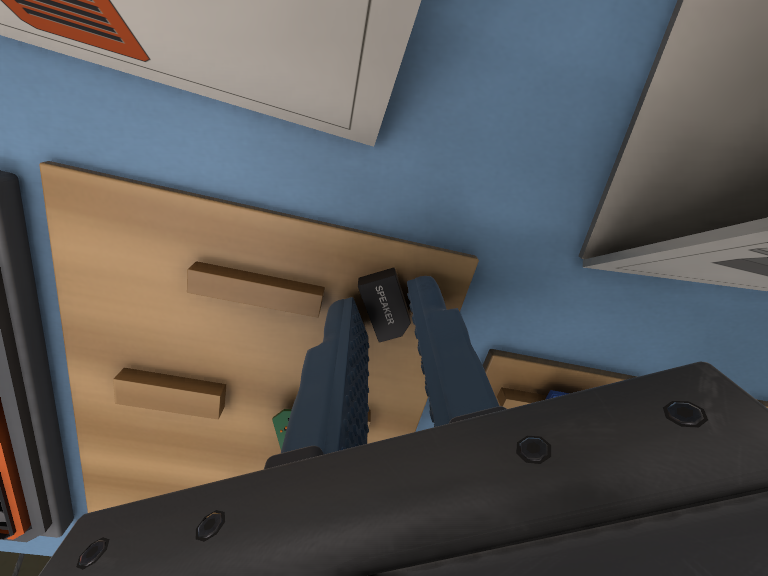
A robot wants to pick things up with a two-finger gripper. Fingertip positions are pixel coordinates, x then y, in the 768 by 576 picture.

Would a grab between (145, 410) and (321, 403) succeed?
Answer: No

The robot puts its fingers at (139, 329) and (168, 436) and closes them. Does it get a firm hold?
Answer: Yes

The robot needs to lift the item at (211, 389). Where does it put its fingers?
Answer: [[174, 356], [174, 420]]

